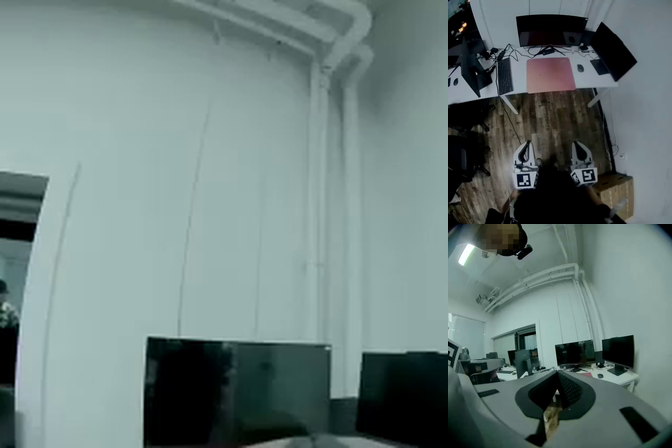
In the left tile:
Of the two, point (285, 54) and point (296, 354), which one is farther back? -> point (285, 54)
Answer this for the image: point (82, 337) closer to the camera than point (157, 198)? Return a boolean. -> true
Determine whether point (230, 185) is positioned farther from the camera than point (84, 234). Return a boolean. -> true
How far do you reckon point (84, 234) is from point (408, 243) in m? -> ~1.36 m
